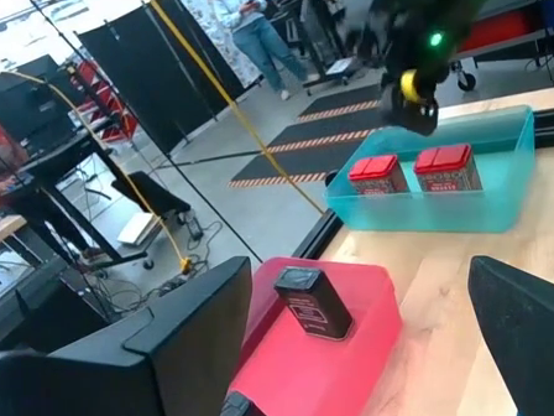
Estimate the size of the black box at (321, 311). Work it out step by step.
Actual size ≈ 9.4 cm
Edge pixels: (290, 268), (341, 338)
Size in the image = sqrt((341 - 290)^2 + (338 - 268)^2) = 87 px
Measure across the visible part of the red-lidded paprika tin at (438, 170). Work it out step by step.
Actual size ≈ 7.0 cm
Edge pixels: (416, 173), (475, 166)
Size in the image = sqrt((475 - 416)^2 + (173 - 166)^2) = 59 px
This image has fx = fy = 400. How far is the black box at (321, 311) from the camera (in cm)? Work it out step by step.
Distance = focal length * actual size / size in the image = 400 * 9.4 / 87 = 43.2 cm
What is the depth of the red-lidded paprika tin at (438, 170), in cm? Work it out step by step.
Distance = focal length * actual size / size in the image = 400 * 7.0 / 59 = 47.5 cm
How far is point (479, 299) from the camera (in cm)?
10.0
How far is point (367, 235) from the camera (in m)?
0.569
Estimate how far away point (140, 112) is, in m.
5.118
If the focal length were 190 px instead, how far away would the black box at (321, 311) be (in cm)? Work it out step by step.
Distance = focal length * actual size / size in the image = 190 * 9.4 / 87 = 20.5 cm
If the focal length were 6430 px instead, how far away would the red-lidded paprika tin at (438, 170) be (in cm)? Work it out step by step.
Distance = focal length * actual size / size in the image = 6430 * 7.0 / 59 = 762.9 cm
